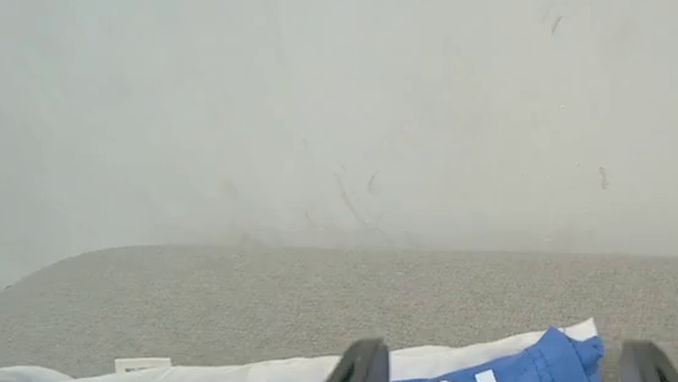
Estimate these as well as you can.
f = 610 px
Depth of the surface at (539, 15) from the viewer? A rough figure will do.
~45 cm
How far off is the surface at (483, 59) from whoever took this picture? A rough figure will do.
~49 cm
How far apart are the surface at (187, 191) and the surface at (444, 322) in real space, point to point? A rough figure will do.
~47 cm
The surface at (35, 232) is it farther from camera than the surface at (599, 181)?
Yes
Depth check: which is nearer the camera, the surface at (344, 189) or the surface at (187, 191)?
The surface at (344, 189)
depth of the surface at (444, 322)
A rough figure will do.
~35 cm
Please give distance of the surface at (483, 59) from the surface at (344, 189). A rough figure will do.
~21 cm
